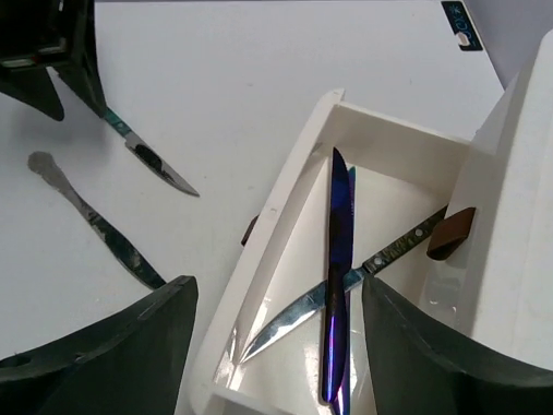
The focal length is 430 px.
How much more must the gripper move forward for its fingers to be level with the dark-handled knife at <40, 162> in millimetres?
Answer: around 278 mm
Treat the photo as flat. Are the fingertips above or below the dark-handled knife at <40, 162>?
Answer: below
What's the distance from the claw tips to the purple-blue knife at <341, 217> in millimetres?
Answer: around 216 mm
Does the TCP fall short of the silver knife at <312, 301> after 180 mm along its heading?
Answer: no
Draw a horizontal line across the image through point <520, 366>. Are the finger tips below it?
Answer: no
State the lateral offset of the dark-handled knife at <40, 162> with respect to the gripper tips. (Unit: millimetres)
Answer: 278 mm left
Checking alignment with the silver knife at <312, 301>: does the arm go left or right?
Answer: right
